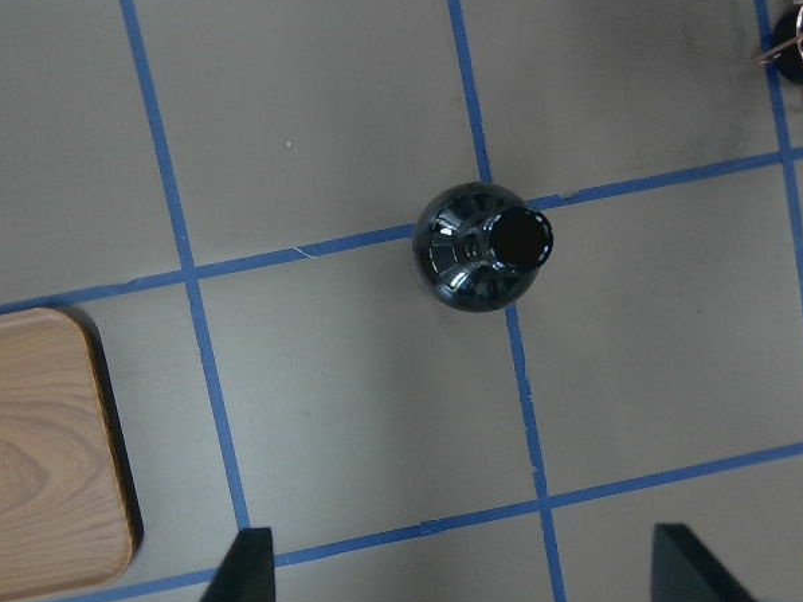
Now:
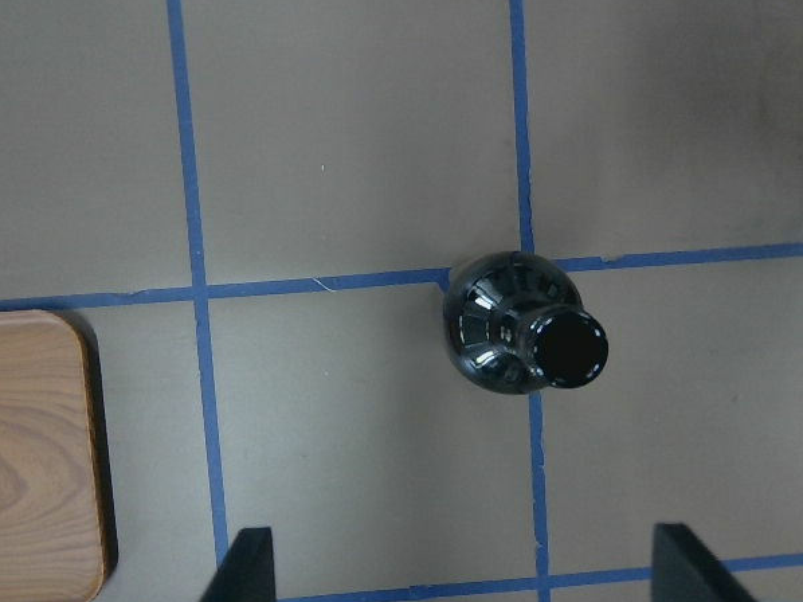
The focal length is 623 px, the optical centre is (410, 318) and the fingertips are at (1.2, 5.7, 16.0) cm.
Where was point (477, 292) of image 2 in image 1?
[441, 223]
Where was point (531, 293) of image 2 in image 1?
[488, 211]
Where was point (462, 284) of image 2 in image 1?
[427, 219]
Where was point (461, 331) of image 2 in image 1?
[432, 261]
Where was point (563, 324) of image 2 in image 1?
[511, 218]
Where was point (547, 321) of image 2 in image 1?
[496, 218]
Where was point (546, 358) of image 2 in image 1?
[501, 249]
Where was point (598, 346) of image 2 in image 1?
[542, 228]
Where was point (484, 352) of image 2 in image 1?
[455, 275]
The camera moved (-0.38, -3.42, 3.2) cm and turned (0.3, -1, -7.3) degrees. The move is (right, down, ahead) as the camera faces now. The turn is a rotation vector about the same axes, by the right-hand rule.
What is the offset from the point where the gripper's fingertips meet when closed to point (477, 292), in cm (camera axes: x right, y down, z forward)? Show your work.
Match in image 1: (441, 223)
Lens distortion: small
Corrected for the turn = (441, 223) rotated by (-0.3, 1, 7.3) degrees = (463, 232)
Shift in y = 232 − 292 = -60 px
Pixels from centre = 232 − 318 = -86 px
Depth = (focal length × move down − pixels from centre × move ahead) ÷ shift = (623 × (-3.42) − (-86) × 3.2) ÷ (-60) = (-2130.66 − (-275.2)) ÷ (-60) = -1855.46 ÷ (-60) = 30.9 cm
Right of the camera = (x − centre x) × depth ÷ focal length = (477 − 410) × 30.9 ÷ 623 = 3.3 cm
Down from the camera = (y − centre y) × depth ÷ focal length = (292 − 318) × 30.9 ÷ 623 = -1.3 cm
From the fingertips = (right, down, depth) − fingertips = (3.3, -1.3, 30.9) − (1.2, 5.7, 16.0) = (2.1, -7.0, 14.9) cm
If I closed now, would that point be between the fingertips? no
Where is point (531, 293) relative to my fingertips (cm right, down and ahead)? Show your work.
Match in image 1: (488, 211)
Lens distortion: small
Corrected for the turn = (488, 211) rotated by (-0.3, 1, 7.3) degrees = (512, 226)
Shift in y = 226 − 293 = -67 px
Pixels from centre = 226 − 318 = -92 px
Depth = (focal length × move down − pixels from centre × move ahead) ÷ shift = (623 × (-3.42) − (-92) × 3.2) ÷ (-67) = (-2130.66 − (-294.4)) ÷ (-67) = -1836.26 ÷ (-67) = 27.4 cm
Right of the camera = (x − centre x) × depth ÷ focal length = (531 − 410) × 27.4 ÷ 623 = 5.3 cm
Down from the camera = (y − centre y) × depth ÷ focal length = (293 − 318) × 27.4 ÷ 623 = -1.1 cm
From the fingertips = (right, down, depth) − fingertips = (5.3, -1.1, 27.4) − (1.2, 5.7, 16.0) = (4.1, -6.8, 11.4) cm
If I closed now, would that point be between the fingertips? no
